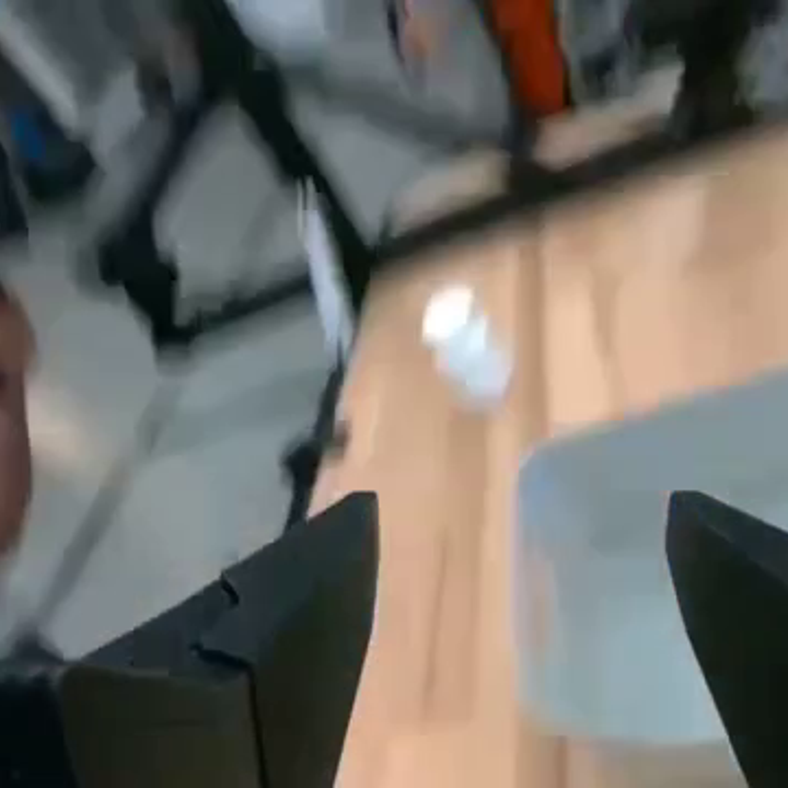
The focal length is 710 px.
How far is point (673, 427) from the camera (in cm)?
32.9
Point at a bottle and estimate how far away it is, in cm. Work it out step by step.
Position in the image: (471, 357)
Endpoints: (436, 365), (491, 334)
Size in the image = sqrt((491 - 436)^2 + (365 - 334)^2) = 63 px
Physical size: about 4.4 cm
Distance = focal length * physical size / size in the image = 710 * 4.4 / 63 = 49.6 cm
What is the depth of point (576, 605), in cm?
34.1
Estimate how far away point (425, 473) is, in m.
0.452
